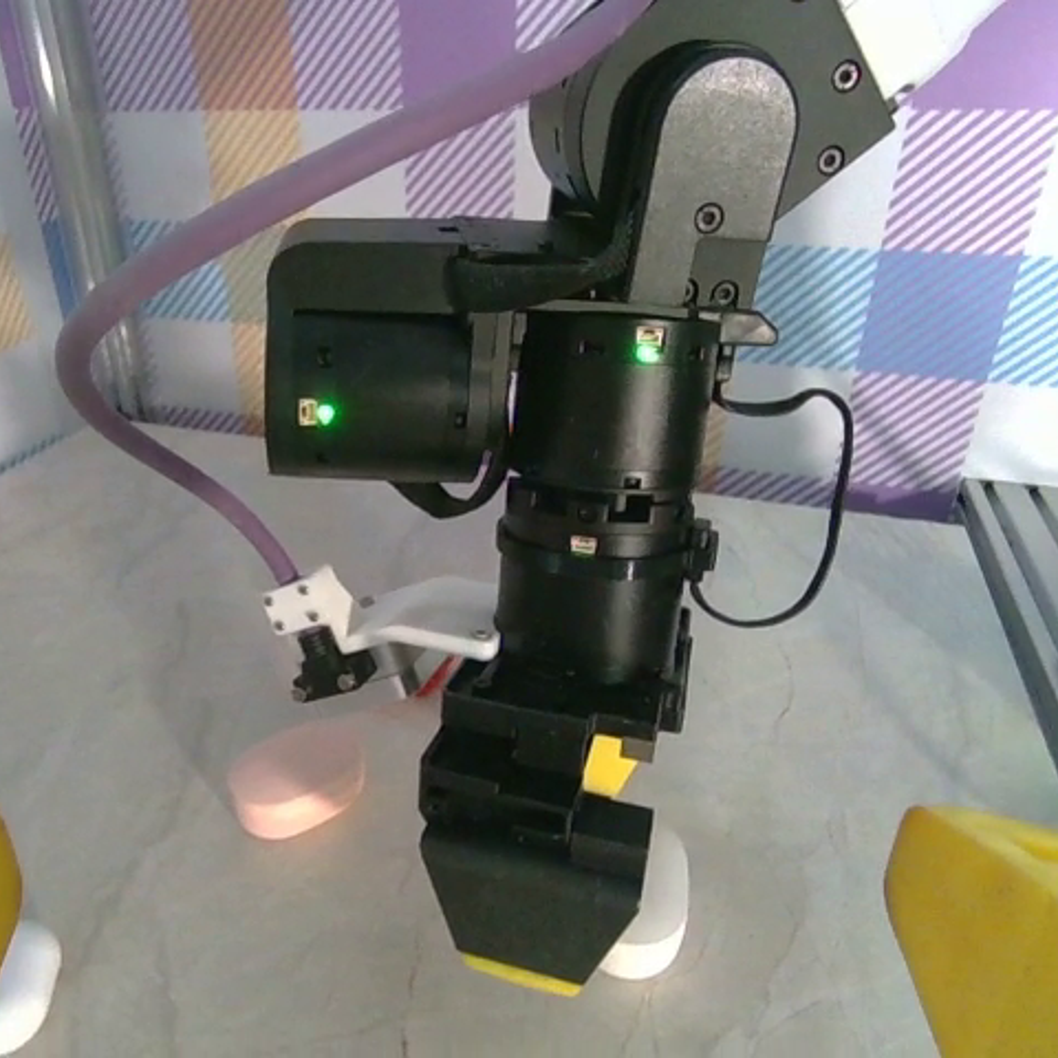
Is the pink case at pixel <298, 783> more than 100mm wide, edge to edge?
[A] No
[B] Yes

A

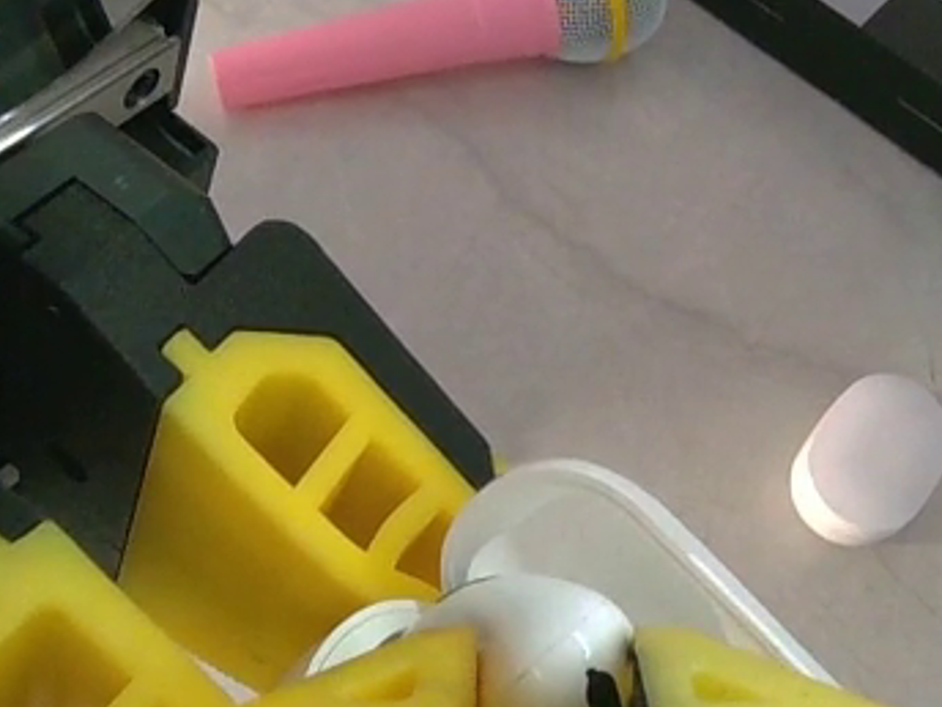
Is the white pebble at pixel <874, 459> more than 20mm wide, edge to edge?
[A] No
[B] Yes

B

